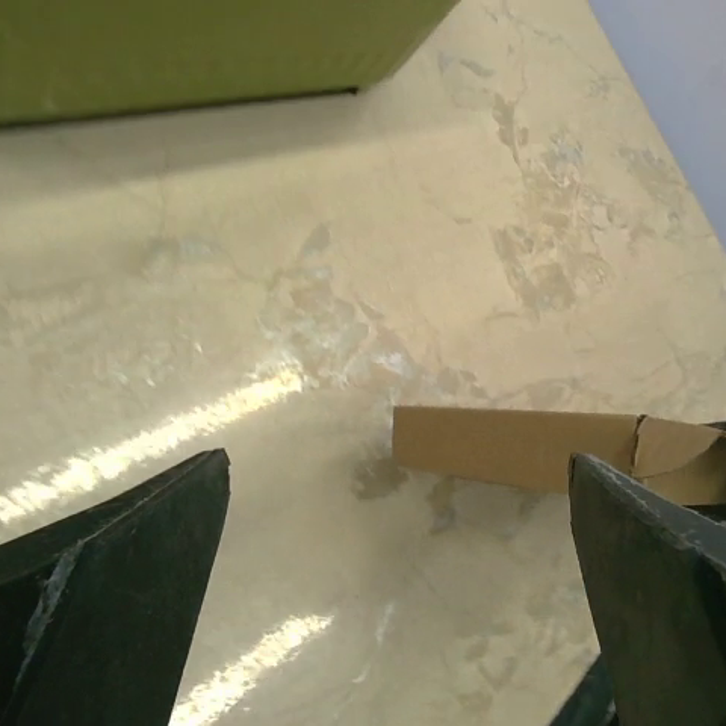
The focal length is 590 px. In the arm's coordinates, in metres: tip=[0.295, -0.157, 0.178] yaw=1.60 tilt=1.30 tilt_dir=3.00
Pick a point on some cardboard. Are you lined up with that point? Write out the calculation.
Cardboard: at (518, 452)
Where the gripper would land if lowered vertically: (216, 540)
Offset right in the picture: about 0.086 m
Offset up in the picture: about 0.028 m
Picture right, in the arm's axes = (cos(yaw), sin(yaw)) = (cos(1.60), sin(1.60)) = (-0.029, 1.000)
Picture up, in the arm's axes = (-sin(yaw), cos(yaw)) = (-1.000, -0.029)
Move = offset right * picture right + offset up * picture up = 0.086 * (-0.029, 1.000) + 0.028 * (-1.000, -0.029) = (-0.030, 0.085) m
New position = tip + move = (0.295, -0.157) + (-0.030, 0.085) = (0.265, -0.072) m
Length of the move = sqrt((-0.030)^2 + 0.085^2) = 0.090 m
Lined up (within 0.02 m)? 0.090 >= 0.02, so no
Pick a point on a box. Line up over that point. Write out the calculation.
Box: at (20, 61)
Where the gripper would land if lowered vertically: (216, 540)
Offset right in the picture: about -0.119 m
Offset up in the picture: about 0.168 m
Picture right, in the arm's axes = (cos(yaw), sin(yaw)) = (cos(1.60), sin(1.60)) = (-0.029, 1.000)
Picture up, in the arm's axes = (-sin(yaw), cos(yaw)) = (-1.000, -0.029)
Move = offset right * picture right + offset up * picture up = -0.119 * (-0.029, 1.000) + 0.168 * (-1.000, -0.029) = (-0.165, -0.124) m
New position = tip + move = (0.295, -0.157) + (-0.165, -0.124) = (0.130, -0.281) m
Length of the move = sqrt((-0.165)^2 + (-0.124)^2) = 0.206 m
Lined up already (within 0.02 m)? 0.206 >= 0.02, so no
